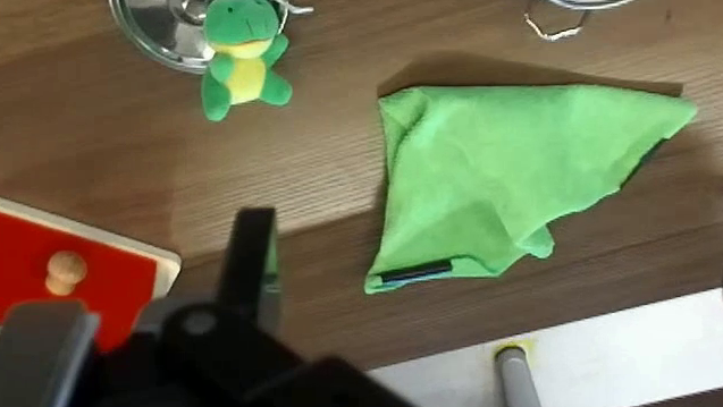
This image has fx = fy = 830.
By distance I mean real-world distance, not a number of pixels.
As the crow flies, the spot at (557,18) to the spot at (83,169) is 11.8 in.
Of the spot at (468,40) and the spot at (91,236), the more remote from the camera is the spot at (91,236).
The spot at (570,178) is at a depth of 20.5 in.
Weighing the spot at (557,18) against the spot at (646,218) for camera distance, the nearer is the spot at (557,18).
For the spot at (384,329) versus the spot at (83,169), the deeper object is the spot at (384,329).
